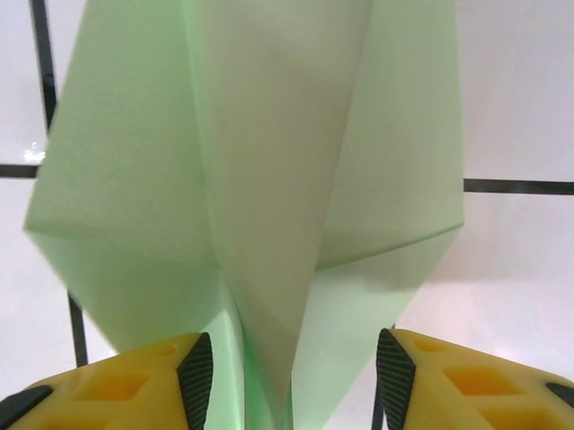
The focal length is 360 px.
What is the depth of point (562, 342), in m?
0.118
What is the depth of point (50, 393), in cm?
6.2
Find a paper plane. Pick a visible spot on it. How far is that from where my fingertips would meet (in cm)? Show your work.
Where the fingertips would meet: pixel (294, 349), depth ≈ 9.3 cm
Paper plane: pixel (269, 161), depth ≈ 10.4 cm
Ahead = object depth - fingertip depth = 10.4 - 9.3 = 1.1 cm
Right of the fingertips ≈ -0.7 cm
Down from the fingertips ≈ -5.1 cm
Straight-line distance = √(ahead² + right² + down²) = √(1.1² + (-0.7)² + (-5.1)²) = 5.3 cm
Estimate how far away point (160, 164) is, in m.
0.102
